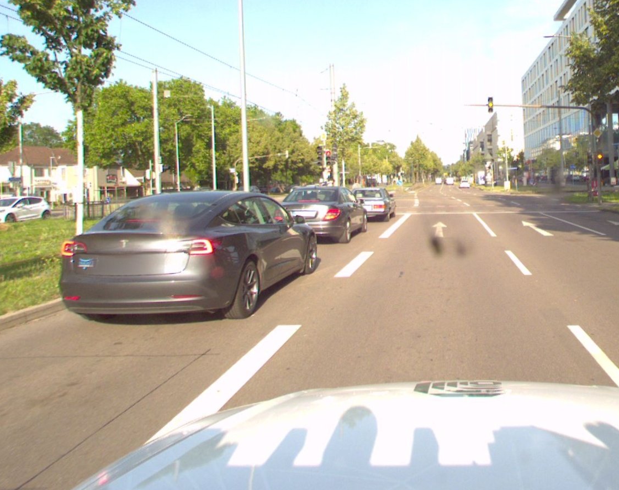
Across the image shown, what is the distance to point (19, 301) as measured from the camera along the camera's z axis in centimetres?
798

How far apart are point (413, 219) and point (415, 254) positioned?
1012cm

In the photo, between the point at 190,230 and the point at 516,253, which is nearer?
the point at 190,230

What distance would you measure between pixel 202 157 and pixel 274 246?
6915cm

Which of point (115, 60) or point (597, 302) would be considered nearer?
point (597, 302)

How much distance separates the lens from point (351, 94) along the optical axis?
31742mm

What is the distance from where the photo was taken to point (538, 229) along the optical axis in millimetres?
14952

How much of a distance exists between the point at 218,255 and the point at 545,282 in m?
4.55

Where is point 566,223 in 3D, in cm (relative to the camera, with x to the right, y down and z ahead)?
(878, -62, 1689)

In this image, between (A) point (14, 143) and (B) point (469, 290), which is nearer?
(B) point (469, 290)

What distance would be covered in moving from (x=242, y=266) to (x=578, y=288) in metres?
4.42

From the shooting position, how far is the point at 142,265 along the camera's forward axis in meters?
6.08

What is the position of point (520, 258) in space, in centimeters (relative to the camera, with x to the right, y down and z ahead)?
(402, 31, 968)

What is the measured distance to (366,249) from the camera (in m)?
12.3

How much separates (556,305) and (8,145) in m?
21.6

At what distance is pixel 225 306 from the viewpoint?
6.20m

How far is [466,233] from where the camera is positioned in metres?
14.7

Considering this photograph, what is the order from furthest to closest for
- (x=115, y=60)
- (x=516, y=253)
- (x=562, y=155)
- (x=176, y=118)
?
(x=176, y=118)
(x=562, y=155)
(x=516, y=253)
(x=115, y=60)

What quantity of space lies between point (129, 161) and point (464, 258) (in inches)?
2802

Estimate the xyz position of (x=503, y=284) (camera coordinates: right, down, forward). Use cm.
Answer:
(282, 60, 746)

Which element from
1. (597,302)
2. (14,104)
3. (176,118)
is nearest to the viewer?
(597,302)

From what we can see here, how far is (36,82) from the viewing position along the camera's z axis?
9.75 metres

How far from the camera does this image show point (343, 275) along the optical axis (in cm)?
912
